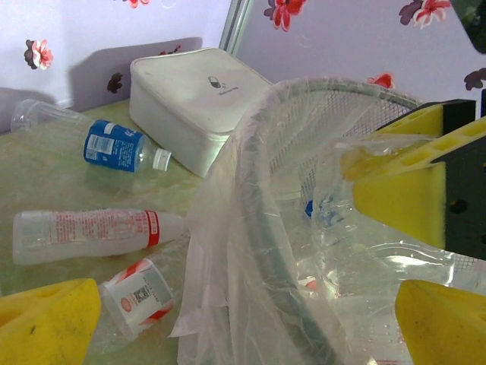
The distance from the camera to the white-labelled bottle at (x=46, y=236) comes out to 0.295 m.
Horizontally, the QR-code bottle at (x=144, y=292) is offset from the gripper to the left.
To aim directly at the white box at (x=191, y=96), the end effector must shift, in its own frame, down.
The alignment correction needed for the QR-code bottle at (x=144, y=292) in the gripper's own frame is 0.098 m to the left and 0.160 m down.
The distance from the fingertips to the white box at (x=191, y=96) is 0.433 m.
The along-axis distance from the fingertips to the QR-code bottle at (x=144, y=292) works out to 0.128 m.
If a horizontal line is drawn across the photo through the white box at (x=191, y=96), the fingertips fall below it.
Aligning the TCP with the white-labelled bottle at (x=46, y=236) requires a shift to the left.
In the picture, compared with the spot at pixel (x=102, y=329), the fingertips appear higher.
